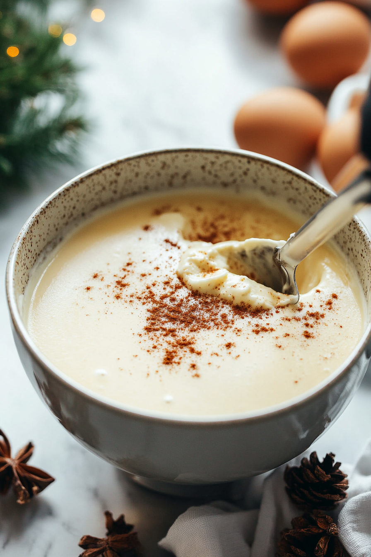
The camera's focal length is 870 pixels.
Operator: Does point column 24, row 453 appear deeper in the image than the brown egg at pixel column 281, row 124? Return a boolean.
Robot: false
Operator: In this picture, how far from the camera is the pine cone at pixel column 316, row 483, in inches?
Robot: 13.7 inches
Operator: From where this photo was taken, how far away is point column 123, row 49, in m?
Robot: 0.610 meters
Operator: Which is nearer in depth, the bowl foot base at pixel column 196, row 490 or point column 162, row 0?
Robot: the bowl foot base at pixel column 196, row 490
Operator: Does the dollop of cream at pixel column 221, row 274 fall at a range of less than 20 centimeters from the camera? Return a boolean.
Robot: false
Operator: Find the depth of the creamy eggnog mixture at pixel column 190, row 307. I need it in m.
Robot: 0.354 meters
